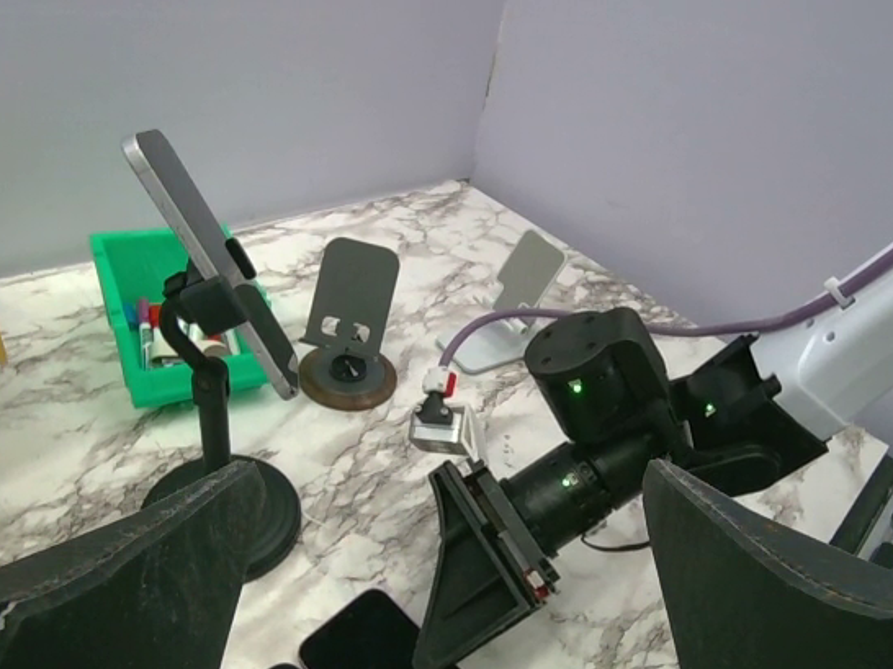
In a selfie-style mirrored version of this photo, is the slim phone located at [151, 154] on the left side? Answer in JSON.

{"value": "no"}

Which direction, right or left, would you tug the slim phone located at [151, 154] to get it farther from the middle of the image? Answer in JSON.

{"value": "left"}

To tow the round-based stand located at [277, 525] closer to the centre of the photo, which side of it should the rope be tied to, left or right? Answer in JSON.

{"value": "right"}

